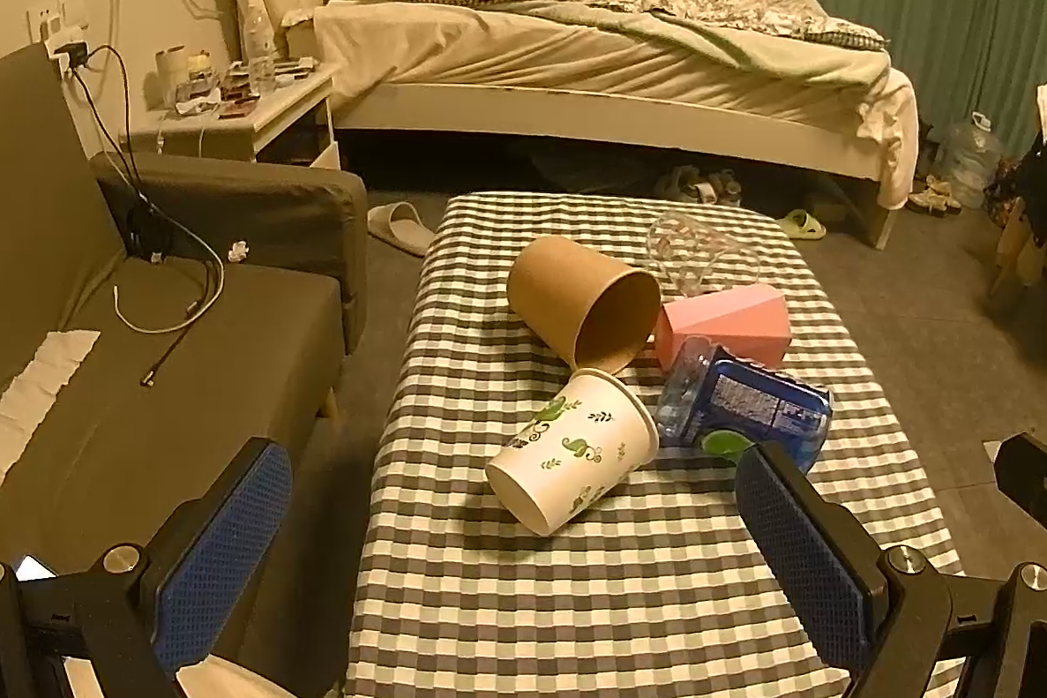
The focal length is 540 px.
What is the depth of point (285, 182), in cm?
79.2
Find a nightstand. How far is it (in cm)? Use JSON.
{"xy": [287, 104], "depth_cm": 104.7}
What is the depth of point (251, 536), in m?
0.086
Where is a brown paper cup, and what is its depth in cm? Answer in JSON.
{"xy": [583, 301], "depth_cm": 34.7}
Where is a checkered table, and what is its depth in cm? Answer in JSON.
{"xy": [621, 638], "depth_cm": 23.8}
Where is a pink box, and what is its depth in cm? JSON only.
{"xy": [722, 322], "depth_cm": 36.9}
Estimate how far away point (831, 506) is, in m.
0.078
